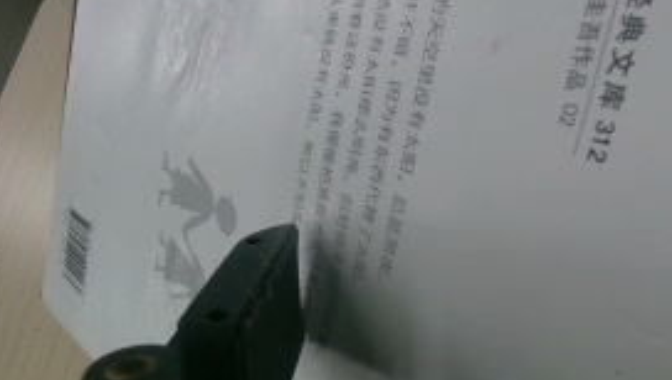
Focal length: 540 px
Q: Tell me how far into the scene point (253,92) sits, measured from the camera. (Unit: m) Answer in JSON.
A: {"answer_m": 0.113}
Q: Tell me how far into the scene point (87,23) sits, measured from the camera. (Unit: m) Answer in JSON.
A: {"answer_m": 0.185}
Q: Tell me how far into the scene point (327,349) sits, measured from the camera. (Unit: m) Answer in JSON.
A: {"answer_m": 0.097}
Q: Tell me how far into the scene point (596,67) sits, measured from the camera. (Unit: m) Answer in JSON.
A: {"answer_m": 0.077}
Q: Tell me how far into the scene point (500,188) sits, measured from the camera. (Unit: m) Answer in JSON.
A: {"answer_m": 0.075}
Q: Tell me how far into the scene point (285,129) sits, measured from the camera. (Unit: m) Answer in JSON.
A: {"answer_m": 0.104}
